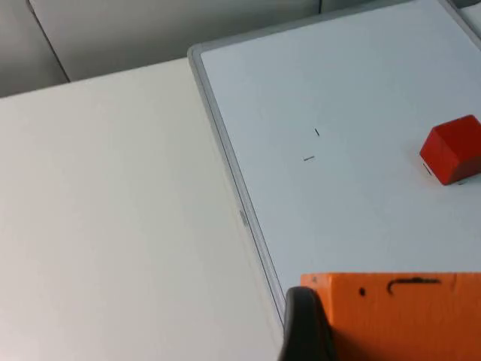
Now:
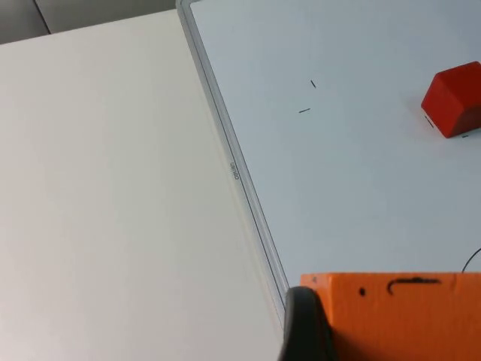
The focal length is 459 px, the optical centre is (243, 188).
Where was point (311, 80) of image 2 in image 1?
[315, 129]
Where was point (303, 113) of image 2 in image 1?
[307, 160]
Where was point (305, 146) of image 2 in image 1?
[310, 193]
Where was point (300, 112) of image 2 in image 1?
[305, 160]
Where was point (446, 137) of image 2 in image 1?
[444, 184]
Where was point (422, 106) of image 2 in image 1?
[420, 154]
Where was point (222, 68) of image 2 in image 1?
[230, 116]
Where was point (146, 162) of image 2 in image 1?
[160, 209]
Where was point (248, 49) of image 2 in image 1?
[255, 97]
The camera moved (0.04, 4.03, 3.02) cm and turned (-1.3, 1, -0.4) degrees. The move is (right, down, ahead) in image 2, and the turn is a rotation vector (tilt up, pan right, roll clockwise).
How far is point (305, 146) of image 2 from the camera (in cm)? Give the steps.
Same point in image 1: (310, 193)
Lens distortion: small
Without the rotation = (310, 193) rotated by (1.3, -1, 0.4) degrees = (302, 183)
Parallax in y = 183 − 146 = 37 px
Pixels from centre = 183 − 188 = -5 px
Depth = (focal length × move down − pixels from centre × move ahead) ÷ parallax = (459 × 4.03 − (-5) × 3.02) ÷ 37 = (1849.77 − (-15.1)) ÷ 37 = 1864.87 ÷ 37 = 50.4 cm
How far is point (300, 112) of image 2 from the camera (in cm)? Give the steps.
Same point in image 1: (305, 160)
Lens distortion: small
Without the rotation = (305, 160) rotated by (1.3, -1, 0.4) degrees = (297, 150)
Parallax in y = 150 − 112 = 38 px
Pixels from centre = 150 − 188 = -38 px
Depth = (focal length × move down − pixels from centre × move ahead) ÷ parallax = (459 × 4.03 − (-38) × 3.02) ÷ 38 = (1849.77 − (-114.76)) ÷ 38 = 1964.53 ÷ 38 = 51.7 cm
